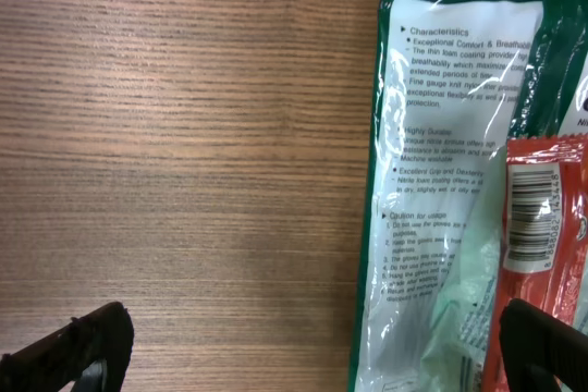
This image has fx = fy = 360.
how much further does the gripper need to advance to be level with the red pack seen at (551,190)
1.9 centimetres more.
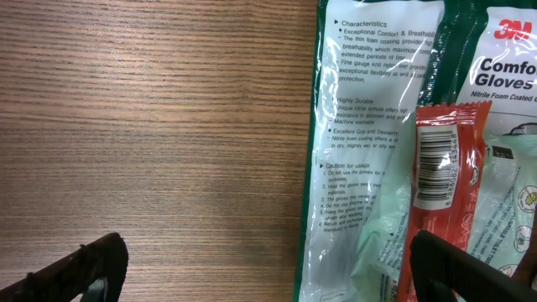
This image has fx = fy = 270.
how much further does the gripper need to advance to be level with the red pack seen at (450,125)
2.3 centimetres more.
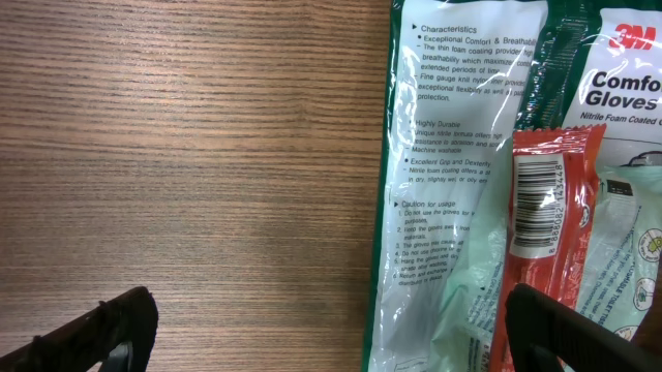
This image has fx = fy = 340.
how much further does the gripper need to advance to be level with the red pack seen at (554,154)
2.3 centimetres more.
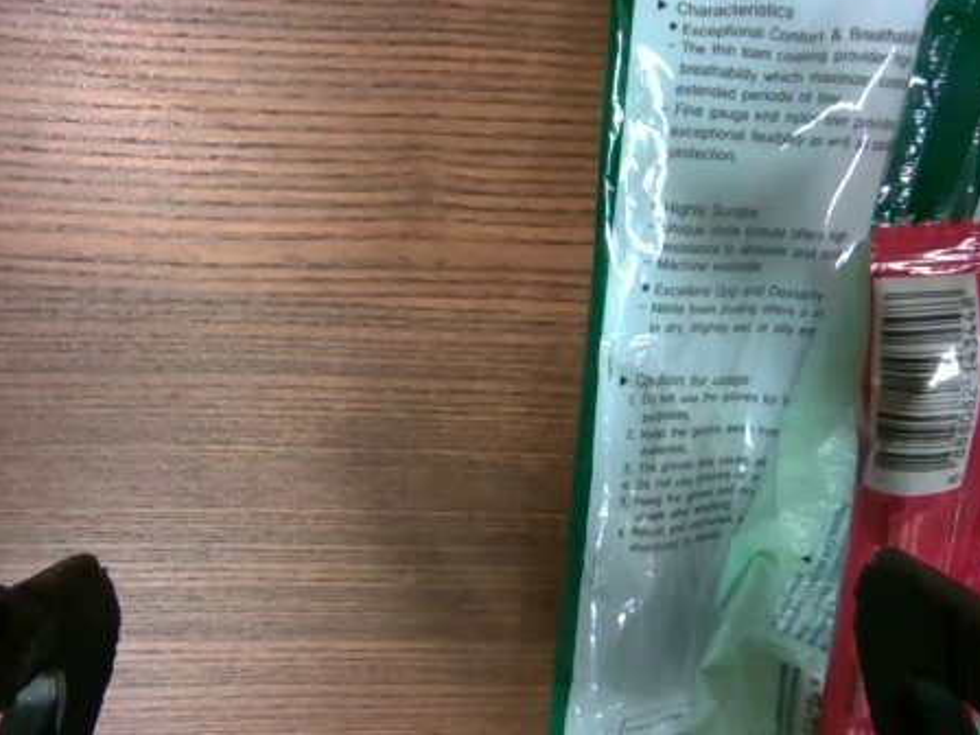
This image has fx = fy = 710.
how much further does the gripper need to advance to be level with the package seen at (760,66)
6.2 centimetres more.
